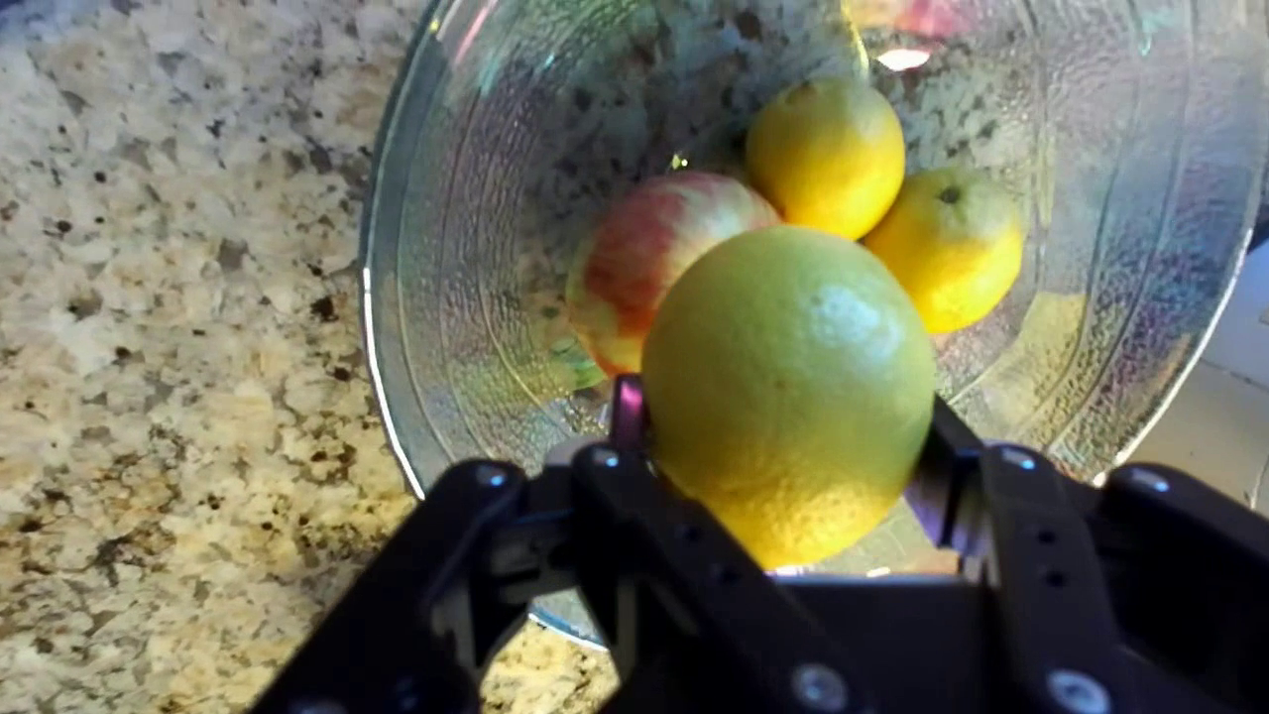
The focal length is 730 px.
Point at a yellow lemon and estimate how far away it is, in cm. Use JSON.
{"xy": [786, 348], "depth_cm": 12.0}
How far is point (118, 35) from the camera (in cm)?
23.3
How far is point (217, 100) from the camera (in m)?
0.25
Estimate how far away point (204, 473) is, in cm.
30.0
